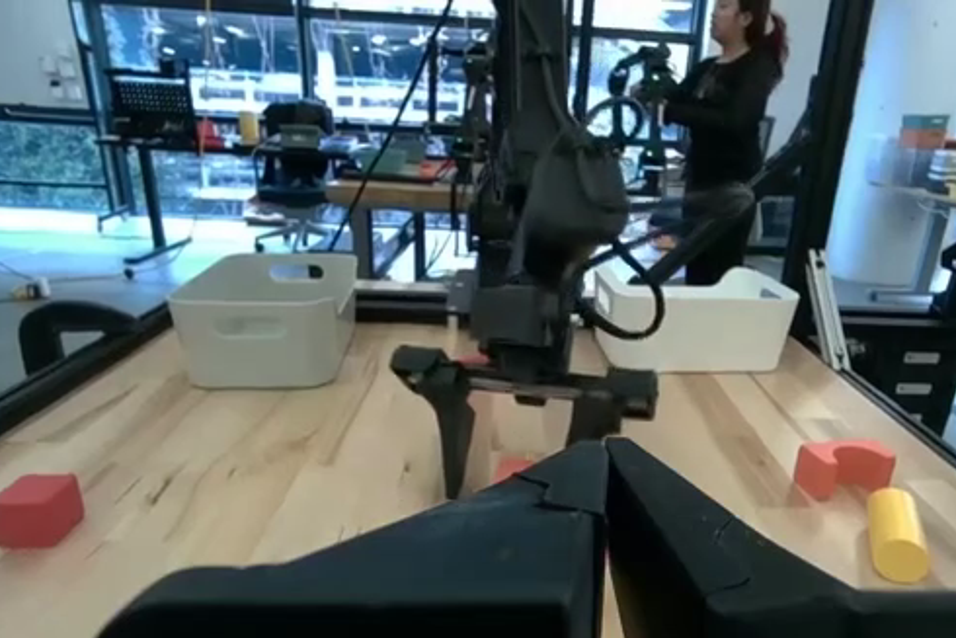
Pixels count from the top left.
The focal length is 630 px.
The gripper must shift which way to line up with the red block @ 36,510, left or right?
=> Left
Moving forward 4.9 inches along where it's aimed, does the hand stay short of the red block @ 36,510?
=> Yes
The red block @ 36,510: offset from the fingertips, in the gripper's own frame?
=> Left: 11.5 inches, down: 5.6 inches, forward: 7.9 inches
